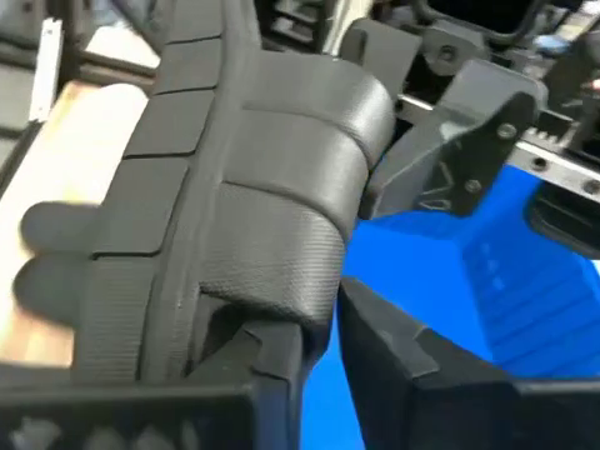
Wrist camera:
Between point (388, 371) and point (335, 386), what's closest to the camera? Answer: point (388, 371)
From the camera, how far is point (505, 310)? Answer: 61.2 cm
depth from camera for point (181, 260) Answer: 8.3 cm
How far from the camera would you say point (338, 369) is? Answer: 52.1 cm
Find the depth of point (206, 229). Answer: 8.6 cm
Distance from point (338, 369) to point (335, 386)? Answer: 2.3 cm
